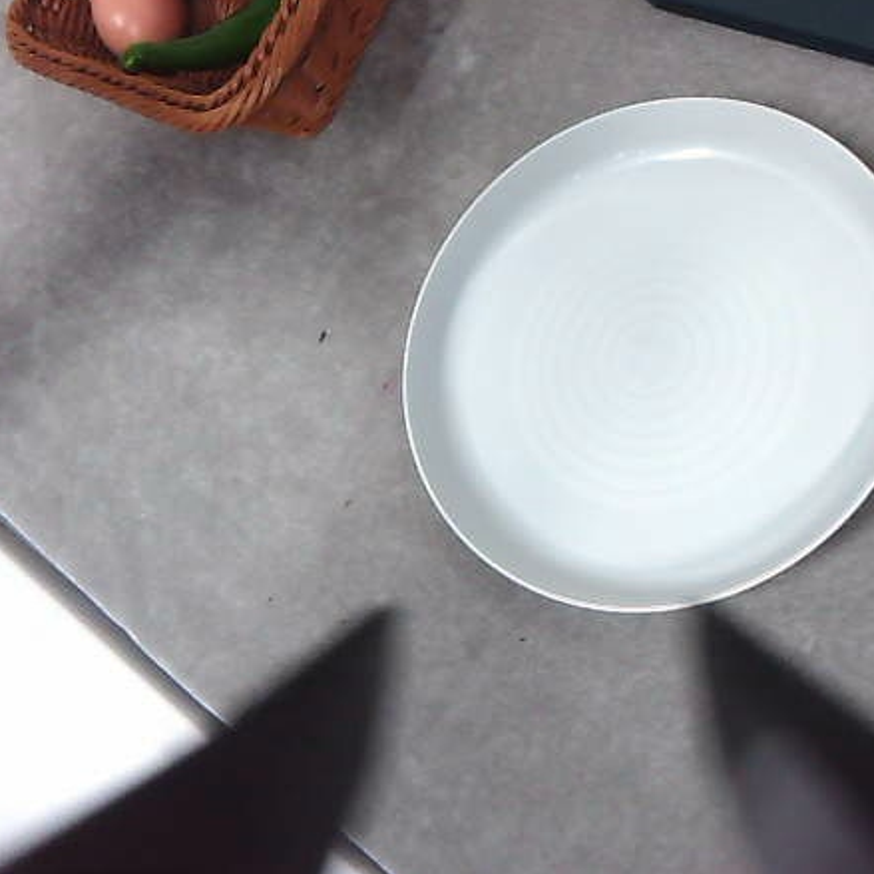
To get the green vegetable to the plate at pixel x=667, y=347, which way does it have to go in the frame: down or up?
down
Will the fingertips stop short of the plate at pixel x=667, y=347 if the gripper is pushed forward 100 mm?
Yes.
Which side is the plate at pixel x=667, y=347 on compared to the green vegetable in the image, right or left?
right
